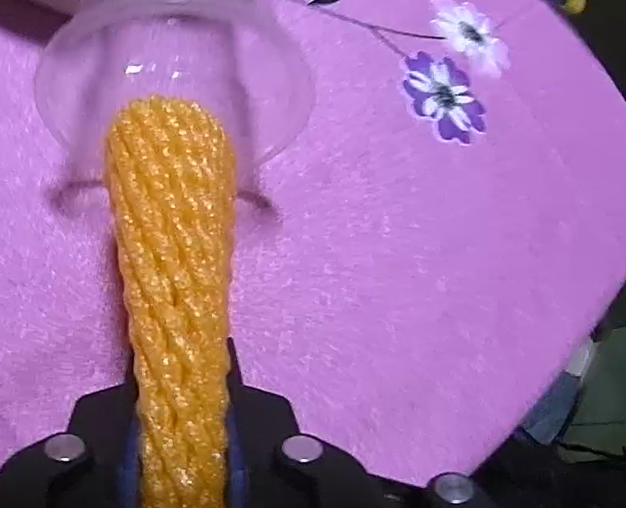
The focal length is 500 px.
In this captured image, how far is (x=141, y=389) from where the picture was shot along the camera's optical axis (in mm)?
95

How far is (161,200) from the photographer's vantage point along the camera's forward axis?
0.11 m

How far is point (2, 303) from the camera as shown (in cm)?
13.2

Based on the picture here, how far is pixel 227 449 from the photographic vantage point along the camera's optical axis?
0.09 metres

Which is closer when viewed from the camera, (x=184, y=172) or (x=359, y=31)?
(x=184, y=172)

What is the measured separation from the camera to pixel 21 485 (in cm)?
6.0

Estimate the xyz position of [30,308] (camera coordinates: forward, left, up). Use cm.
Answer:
(13.6, 8.7, -1.8)

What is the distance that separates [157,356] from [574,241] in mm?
218

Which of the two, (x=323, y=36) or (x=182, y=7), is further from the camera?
(x=323, y=36)

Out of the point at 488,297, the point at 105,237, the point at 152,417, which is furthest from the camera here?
the point at 488,297

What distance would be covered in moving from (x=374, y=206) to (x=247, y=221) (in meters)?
0.05

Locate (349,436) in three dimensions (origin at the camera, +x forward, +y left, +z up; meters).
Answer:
(0.164, -0.015, -0.063)

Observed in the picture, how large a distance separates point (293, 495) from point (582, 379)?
53.20 inches

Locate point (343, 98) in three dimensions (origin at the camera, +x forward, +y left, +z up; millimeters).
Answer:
(198, -15, 64)

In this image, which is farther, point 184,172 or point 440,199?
point 440,199

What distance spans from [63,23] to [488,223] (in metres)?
0.20

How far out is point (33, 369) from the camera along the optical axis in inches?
5.18

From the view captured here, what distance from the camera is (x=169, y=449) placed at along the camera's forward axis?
0.09 metres

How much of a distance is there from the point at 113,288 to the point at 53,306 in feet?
0.07

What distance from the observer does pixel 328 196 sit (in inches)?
7.22

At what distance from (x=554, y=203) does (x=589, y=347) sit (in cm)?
122.4

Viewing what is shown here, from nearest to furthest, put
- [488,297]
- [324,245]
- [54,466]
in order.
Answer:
[54,466] → [324,245] → [488,297]

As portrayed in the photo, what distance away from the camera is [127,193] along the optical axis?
11.4cm
